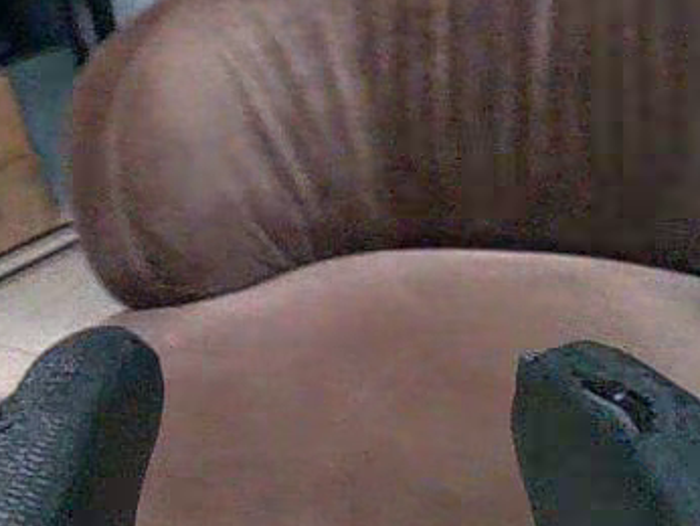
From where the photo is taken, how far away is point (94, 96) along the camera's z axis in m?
0.808

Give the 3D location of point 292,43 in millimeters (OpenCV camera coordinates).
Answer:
(-61, -224, 858)

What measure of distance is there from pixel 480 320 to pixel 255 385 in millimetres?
193

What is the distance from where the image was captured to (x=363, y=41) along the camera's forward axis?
863 mm

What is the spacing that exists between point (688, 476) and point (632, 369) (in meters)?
0.022

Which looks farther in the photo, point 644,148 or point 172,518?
point 644,148

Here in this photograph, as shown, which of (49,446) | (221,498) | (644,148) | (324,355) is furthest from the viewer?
(644,148)

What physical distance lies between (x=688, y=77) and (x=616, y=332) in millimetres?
244

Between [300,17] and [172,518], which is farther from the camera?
[300,17]

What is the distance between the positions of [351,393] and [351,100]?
0.384 m

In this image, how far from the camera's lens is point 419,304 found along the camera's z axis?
0.721 metres

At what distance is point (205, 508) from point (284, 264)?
0.395m

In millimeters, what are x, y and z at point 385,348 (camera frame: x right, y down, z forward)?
(26, 66, 635)

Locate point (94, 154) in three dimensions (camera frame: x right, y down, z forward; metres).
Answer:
(-0.249, -0.105, 0.789)

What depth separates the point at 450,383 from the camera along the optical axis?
1.918 feet

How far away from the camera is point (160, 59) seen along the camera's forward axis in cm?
81.2

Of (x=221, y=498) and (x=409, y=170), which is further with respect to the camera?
(x=409, y=170)

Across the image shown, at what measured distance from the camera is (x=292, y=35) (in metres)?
0.859

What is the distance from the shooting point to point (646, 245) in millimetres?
793

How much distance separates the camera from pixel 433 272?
80.5 cm

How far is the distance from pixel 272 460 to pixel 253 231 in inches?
14.14

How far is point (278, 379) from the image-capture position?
609mm

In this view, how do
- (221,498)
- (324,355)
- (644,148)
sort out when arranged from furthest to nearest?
(644,148) → (324,355) → (221,498)
